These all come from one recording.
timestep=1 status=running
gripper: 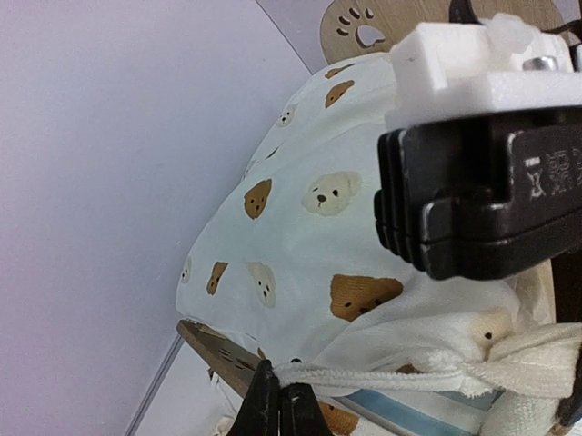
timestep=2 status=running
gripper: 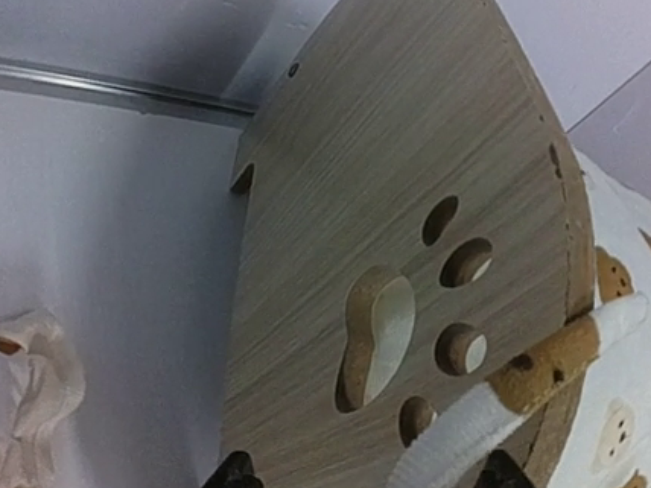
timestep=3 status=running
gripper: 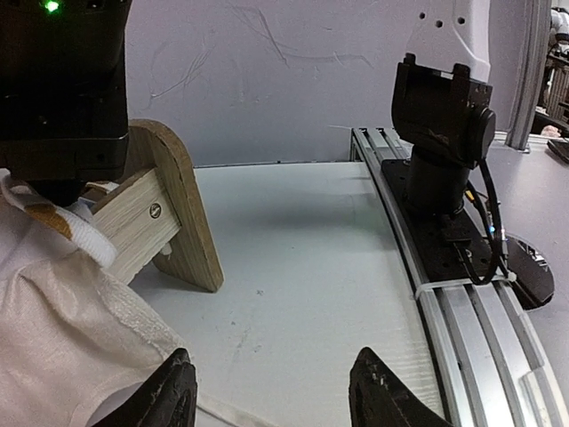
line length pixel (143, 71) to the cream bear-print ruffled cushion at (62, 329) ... 40cm.
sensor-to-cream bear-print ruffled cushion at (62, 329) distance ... 11cm.
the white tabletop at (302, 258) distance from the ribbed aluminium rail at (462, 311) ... 15cm.
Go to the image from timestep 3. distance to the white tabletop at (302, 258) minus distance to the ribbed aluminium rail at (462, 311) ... 8cm.
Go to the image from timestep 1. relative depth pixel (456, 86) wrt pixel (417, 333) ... -7cm.
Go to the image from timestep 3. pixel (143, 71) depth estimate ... 40cm.
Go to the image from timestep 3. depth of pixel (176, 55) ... 38cm.
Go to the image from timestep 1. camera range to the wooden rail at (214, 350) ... 31cm.
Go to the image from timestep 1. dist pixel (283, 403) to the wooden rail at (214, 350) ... 27cm.
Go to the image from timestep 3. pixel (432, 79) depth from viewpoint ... 20cm.
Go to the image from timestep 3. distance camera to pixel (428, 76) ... 20cm.
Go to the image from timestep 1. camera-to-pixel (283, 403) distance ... 7cm.
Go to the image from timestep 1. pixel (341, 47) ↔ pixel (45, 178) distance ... 52cm.
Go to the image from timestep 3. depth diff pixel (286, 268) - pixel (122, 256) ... 11cm.
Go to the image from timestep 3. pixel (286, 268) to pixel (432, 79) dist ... 20cm.
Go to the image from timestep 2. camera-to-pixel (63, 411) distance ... 23cm.
